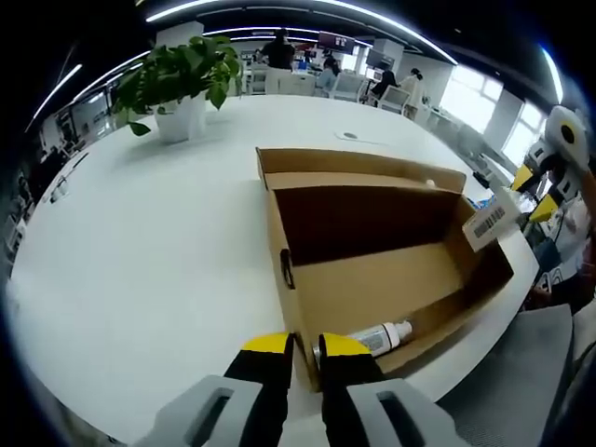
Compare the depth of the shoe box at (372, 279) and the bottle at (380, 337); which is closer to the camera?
the bottle
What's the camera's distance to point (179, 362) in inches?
roughly 5.3 inches
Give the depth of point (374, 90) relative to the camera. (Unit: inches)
roughly 88.7 inches
